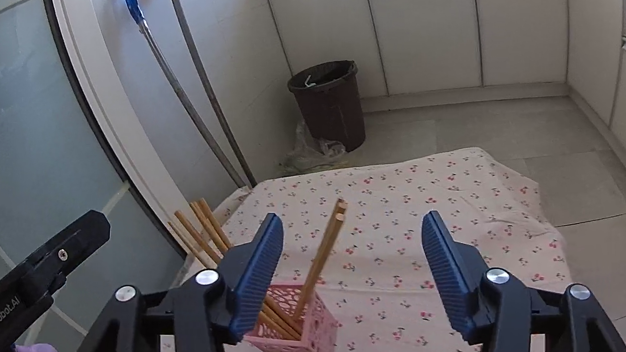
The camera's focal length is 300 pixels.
Give your best guess for how wide the dark brown waste bin located at [325, 89] is. Measure in inches. Tell me briefly.

About 8.5 inches, judging by the image.

Kindly provide the distance between the dark brown waste bin located at [325, 89] and the wooden chopstick located at [202, 202]. Measure in inches. Tell me briefly.

Roughly 28.1 inches.

